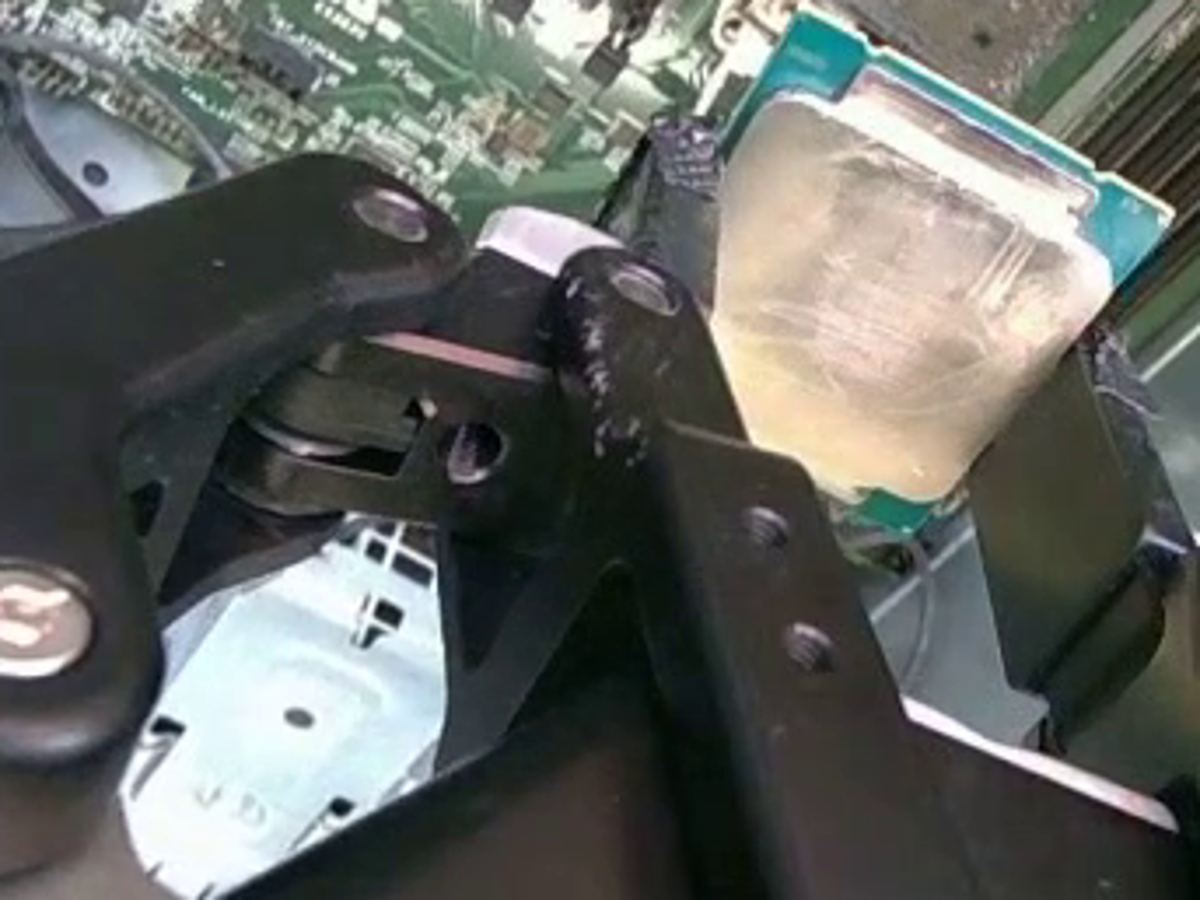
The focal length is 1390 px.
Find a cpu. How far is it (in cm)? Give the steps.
Pixel: (904, 299)
Opposite edges: (718, 192), (1040, 376)
Apparent size = √((1040 - 718)² + (376 - 192)²) = 371 px
Physical size ≈ 4.0 cm
Distance from the camera = focal length · physical size / apparent size = 1390 · 4.0 / 371 = 15.0 cm
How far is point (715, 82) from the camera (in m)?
0.284
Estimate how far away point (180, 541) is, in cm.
9.3
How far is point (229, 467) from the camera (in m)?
0.098
